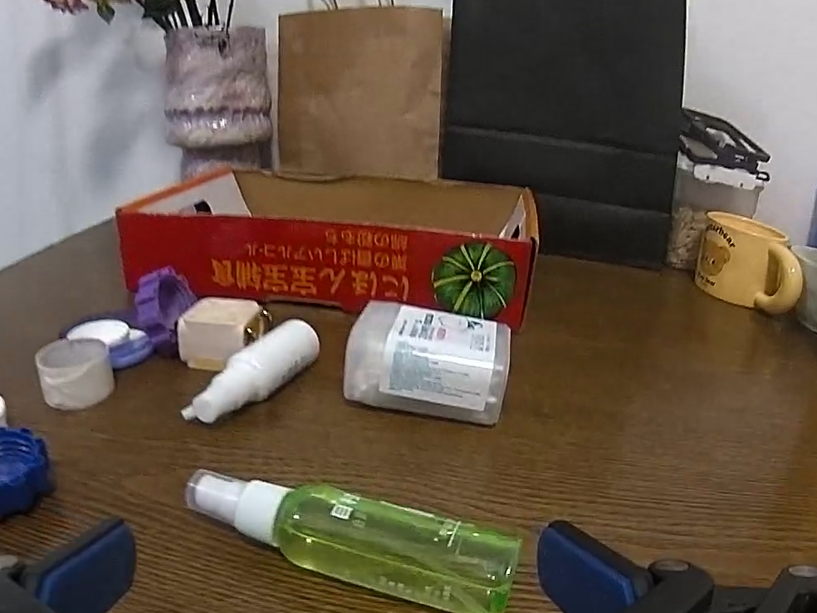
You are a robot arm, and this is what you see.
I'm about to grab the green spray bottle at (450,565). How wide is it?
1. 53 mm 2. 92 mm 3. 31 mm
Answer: 3
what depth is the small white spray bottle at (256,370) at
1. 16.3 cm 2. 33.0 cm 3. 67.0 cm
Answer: 2
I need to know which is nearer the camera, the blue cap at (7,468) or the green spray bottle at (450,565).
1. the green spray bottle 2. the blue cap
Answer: 1
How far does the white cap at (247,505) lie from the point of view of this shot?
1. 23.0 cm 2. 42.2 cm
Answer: 1
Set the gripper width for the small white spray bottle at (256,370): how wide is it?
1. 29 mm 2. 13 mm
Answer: 1
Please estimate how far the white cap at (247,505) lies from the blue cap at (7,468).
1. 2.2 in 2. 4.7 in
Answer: 2
